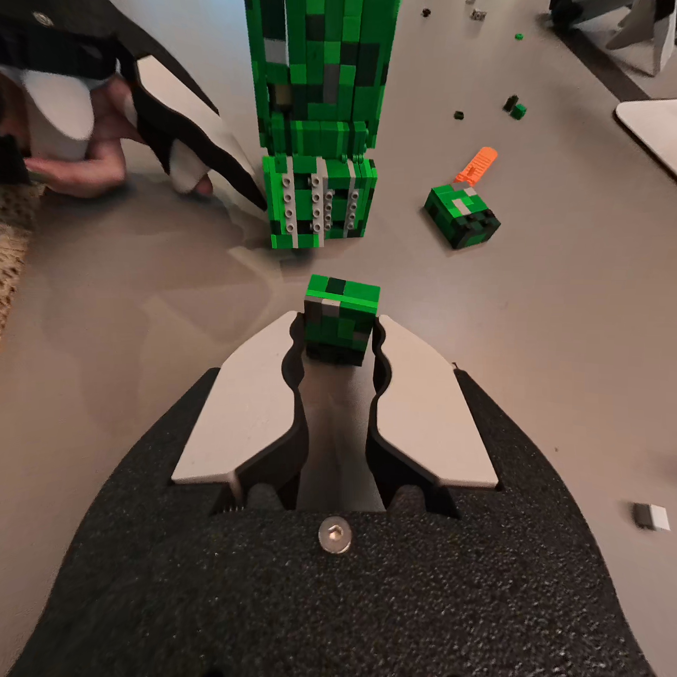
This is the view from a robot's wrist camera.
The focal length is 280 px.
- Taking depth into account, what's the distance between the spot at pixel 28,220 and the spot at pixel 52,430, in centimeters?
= 14.6
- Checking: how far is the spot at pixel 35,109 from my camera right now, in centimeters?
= 14.6
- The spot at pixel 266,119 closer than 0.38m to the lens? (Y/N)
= Y
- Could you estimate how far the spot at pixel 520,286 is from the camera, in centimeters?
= 20.5
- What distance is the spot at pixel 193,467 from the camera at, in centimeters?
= 6.4
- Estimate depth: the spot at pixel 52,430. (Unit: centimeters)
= 14.1
